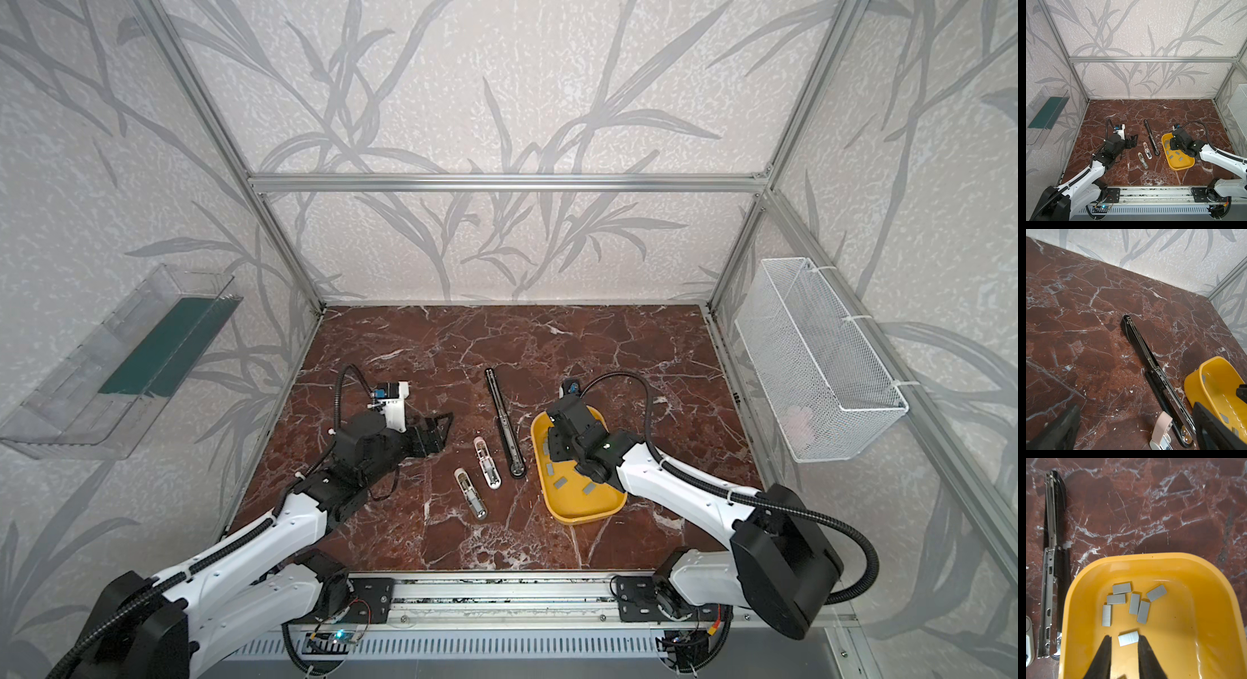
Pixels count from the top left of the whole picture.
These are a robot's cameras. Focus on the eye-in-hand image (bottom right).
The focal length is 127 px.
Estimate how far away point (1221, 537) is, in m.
0.194
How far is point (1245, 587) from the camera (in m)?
0.175
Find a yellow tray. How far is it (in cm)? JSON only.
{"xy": [1142, 556], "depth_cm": 13.3}
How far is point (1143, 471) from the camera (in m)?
0.237
